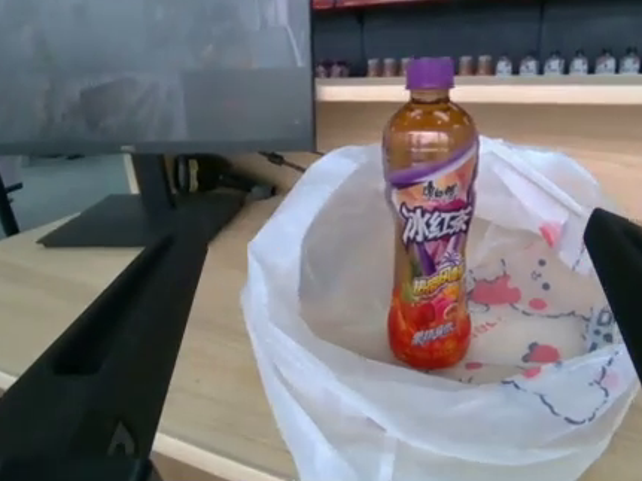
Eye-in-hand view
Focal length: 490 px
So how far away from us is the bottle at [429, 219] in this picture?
319 millimeters
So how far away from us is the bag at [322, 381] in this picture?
270 millimeters
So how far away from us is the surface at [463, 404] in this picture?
289 millimeters
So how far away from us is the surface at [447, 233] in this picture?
324 millimeters
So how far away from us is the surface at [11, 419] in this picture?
69 millimeters
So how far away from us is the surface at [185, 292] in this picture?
107 millimeters
